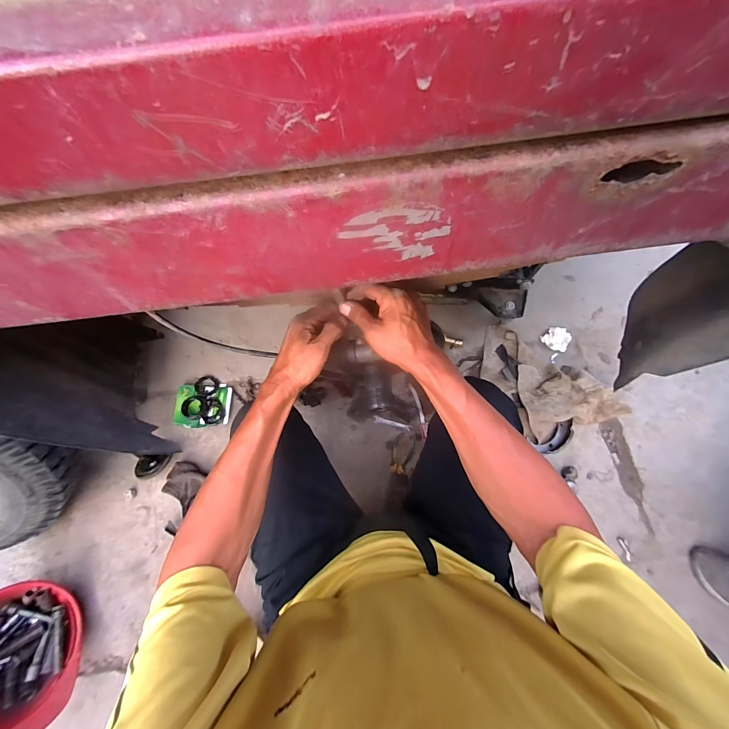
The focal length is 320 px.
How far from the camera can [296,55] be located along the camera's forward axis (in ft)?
0.216

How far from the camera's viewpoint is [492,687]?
225mm

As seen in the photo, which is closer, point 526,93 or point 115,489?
point 526,93

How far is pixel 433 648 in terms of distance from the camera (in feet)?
0.897

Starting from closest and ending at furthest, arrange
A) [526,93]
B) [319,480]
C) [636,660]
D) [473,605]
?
[526,93] < [636,660] < [473,605] < [319,480]

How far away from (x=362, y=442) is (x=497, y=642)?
0.630 meters

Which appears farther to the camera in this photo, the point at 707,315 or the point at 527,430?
the point at 527,430

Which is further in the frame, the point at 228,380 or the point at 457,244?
the point at 228,380

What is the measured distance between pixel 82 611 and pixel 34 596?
0.108 m

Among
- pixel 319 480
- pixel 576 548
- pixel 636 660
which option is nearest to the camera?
pixel 636 660

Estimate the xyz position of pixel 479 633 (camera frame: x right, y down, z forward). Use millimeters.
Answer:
(105, 245, 291)

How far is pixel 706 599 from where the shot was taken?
2.688ft

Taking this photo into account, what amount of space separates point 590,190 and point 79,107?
14.4 cm

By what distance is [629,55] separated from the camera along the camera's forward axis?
0.073 m

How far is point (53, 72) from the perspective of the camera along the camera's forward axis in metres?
0.064

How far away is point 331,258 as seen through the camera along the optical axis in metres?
0.122

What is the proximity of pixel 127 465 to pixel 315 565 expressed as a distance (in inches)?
25.64

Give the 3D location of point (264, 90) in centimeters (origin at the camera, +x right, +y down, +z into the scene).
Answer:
(-2.2, -6.1, 7.1)

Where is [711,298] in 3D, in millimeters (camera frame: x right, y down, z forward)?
(424, -80, 390)

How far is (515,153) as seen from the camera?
3.80 inches

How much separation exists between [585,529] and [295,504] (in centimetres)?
43.5

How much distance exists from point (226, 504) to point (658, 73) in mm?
432

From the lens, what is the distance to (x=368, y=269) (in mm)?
131
